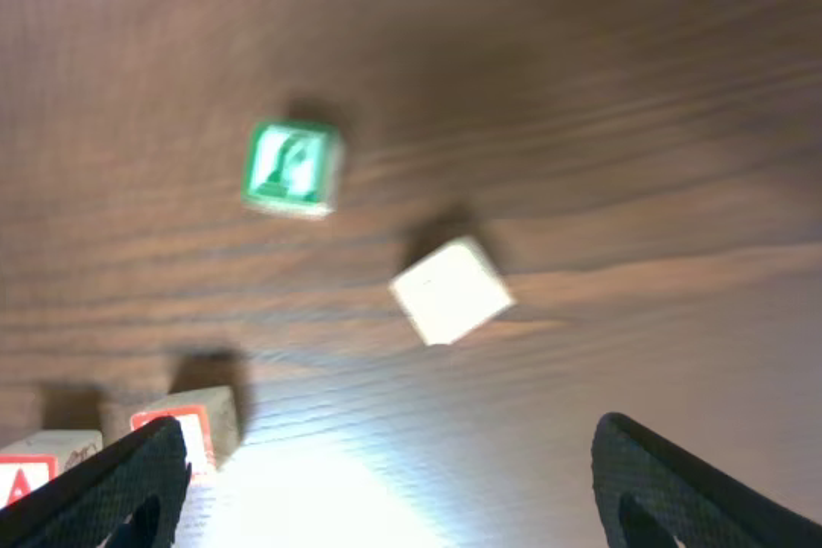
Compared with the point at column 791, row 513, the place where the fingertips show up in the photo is higher.
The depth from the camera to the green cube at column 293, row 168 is 7 in.
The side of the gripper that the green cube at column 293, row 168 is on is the left.
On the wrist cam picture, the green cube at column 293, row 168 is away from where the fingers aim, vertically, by 1 in up.
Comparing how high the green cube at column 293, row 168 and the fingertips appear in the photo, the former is higher.
